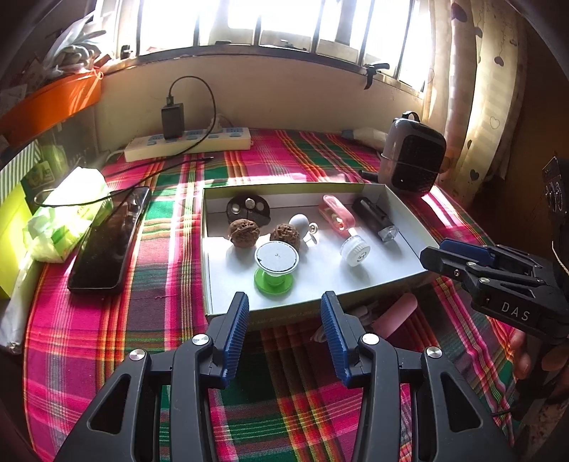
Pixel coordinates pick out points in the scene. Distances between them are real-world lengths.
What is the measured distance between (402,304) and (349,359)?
0.393ft

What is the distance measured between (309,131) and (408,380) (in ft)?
1.91

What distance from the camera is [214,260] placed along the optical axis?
0.20 m

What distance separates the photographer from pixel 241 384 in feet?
0.41

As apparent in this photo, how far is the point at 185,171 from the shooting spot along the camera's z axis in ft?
1.02

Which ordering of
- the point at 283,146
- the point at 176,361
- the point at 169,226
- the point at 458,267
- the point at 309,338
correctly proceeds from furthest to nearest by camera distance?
the point at 283,146, the point at 169,226, the point at 309,338, the point at 458,267, the point at 176,361

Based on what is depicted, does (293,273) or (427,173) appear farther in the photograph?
(427,173)

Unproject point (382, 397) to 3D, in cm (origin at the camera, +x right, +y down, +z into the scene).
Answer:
(2.9, 4.6, 4.7)

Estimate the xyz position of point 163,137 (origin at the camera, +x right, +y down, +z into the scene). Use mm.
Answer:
(-243, -209, 354)

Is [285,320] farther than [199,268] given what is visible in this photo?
No

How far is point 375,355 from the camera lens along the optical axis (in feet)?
0.22

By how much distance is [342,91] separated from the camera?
1.516ft

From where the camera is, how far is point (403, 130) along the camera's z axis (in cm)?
26.9

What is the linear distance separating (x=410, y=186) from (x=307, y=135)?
0.29 meters

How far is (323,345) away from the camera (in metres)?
0.15

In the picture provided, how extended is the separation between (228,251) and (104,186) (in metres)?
0.21

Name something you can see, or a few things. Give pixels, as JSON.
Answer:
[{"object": "plaid-clothed counter", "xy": [106, 337]}]

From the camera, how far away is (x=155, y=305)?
0.512 ft
